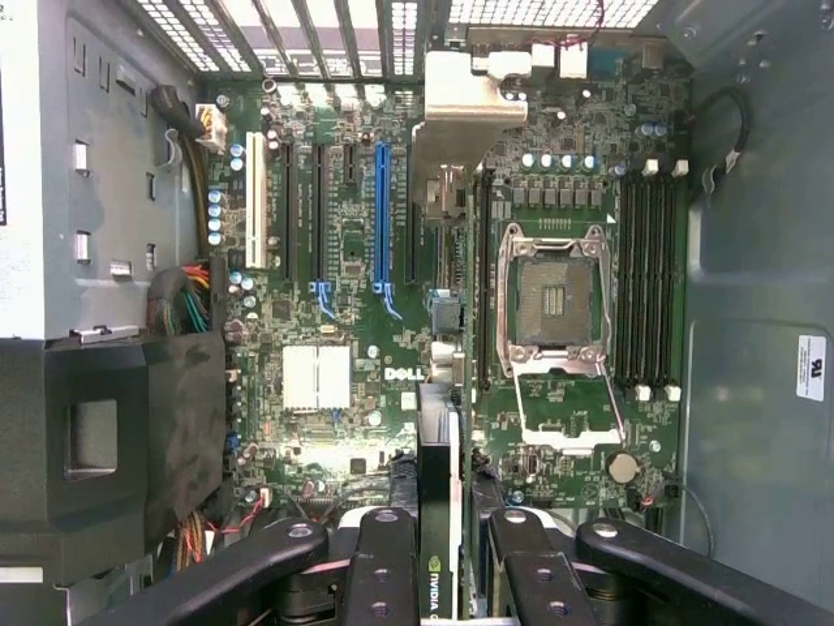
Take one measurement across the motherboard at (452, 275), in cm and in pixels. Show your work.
Physical span ~ 30.3 cm
Endpoints: (229, 270), (681, 282)
Span in the image = sqrt((681 - 229)**2 + (282 - 270)**2) = 452 px
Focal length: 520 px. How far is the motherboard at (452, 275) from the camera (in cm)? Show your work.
Depth = focal length * physical span / span in the image = 520 * 30.3 / 452 = 34.9 cm
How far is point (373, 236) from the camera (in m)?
0.341
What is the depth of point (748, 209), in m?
0.291
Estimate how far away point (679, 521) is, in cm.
35.0
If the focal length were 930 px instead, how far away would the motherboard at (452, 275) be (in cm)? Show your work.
Depth = focal length * physical span / span in the image = 930 * 30.3 / 452 = 62.3 cm
